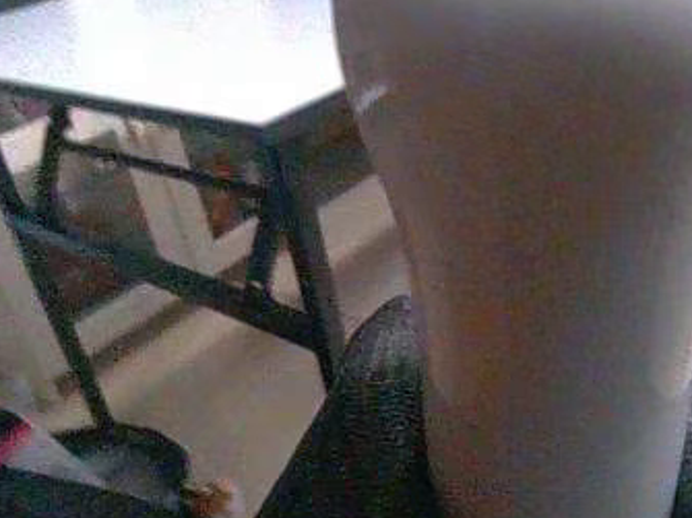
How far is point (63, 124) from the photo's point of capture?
1.028m

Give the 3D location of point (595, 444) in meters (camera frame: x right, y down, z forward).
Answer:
(0.016, 0.012, 0.054)

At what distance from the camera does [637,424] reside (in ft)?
0.177

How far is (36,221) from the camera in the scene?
1.071 m

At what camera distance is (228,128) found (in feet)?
1.997

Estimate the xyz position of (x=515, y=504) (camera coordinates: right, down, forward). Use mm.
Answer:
(12, 17, 58)

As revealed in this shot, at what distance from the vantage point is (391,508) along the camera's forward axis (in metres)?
0.062

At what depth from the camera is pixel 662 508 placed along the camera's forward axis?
0.059 metres

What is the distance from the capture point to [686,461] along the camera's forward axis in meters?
0.063

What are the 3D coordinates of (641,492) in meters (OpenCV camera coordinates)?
(0.021, 0.016, 0.057)

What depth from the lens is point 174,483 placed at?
1047 mm

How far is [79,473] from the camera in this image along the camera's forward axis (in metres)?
0.942

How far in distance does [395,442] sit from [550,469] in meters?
0.015

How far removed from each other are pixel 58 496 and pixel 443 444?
921 mm

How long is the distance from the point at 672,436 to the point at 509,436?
0.012 m

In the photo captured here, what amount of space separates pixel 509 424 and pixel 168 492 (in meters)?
1.033
